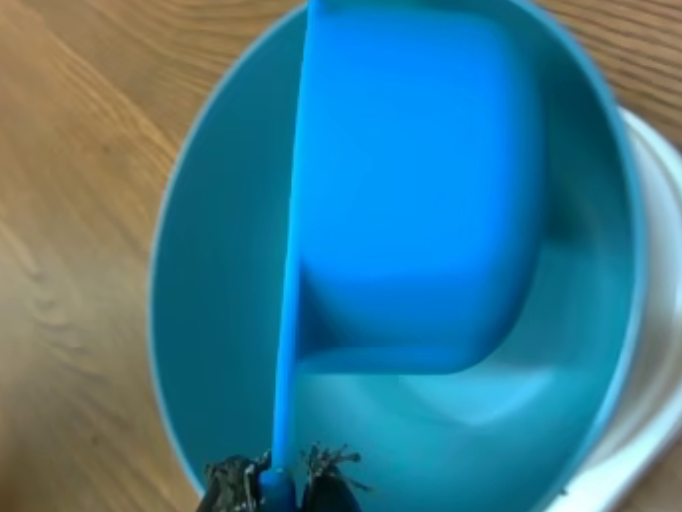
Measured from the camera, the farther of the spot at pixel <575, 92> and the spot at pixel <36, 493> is the spot at pixel <36, 493>.
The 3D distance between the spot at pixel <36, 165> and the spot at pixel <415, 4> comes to 460 mm.
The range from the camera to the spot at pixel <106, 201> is 458 mm.
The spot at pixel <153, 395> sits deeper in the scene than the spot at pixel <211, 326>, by 144 mm.
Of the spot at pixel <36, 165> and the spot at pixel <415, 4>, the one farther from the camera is the spot at pixel <36, 165>.
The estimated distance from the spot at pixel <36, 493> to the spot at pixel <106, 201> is 222 mm.
